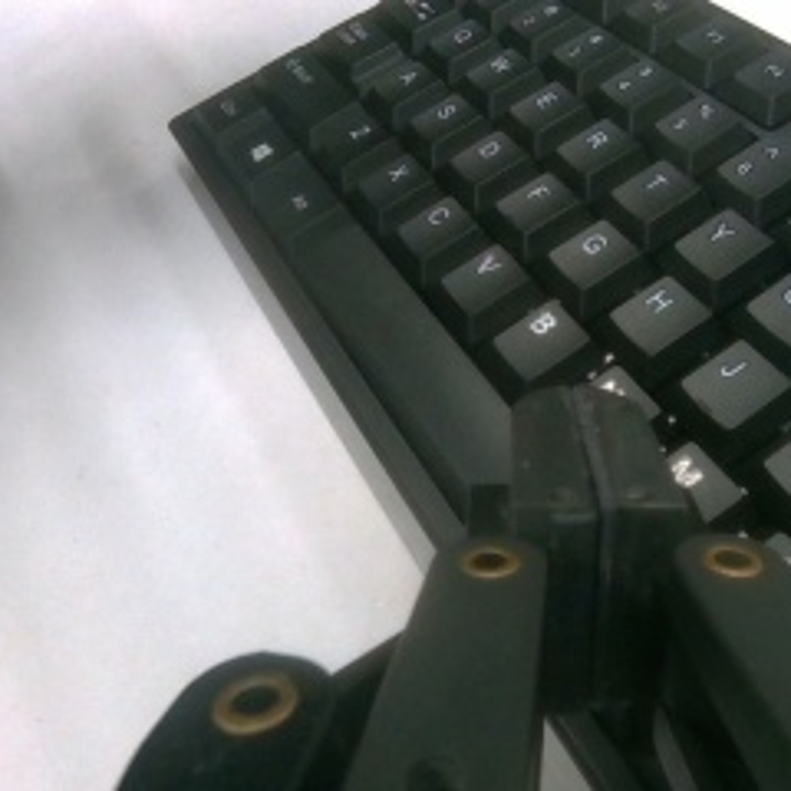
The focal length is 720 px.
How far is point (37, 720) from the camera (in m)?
0.126
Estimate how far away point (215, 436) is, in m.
0.153
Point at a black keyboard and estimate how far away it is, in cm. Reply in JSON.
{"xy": [552, 192], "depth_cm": 14.7}
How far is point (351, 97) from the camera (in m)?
0.179
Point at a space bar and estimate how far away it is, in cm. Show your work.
Location: (446, 407)
Endpoints: (371, 383), (447, 331)
Apparent size = √((447 - 371)² + (383 - 331)²) = 92 px
Actual size ≈ 1.7 cm
Distance from the camera = focal length × actual size / apparent size = 720 × 1.7 / 92 = 13.3 cm
